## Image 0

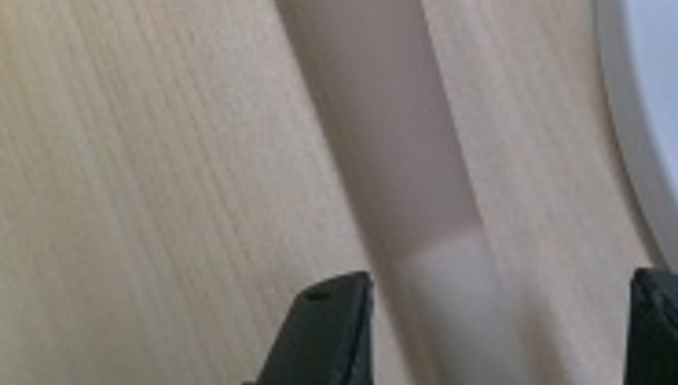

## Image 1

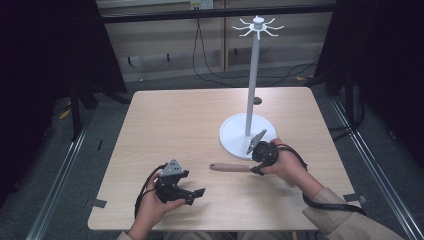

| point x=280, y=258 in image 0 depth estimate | 13.1 centimeters |
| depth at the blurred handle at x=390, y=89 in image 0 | 13.7 centimeters |
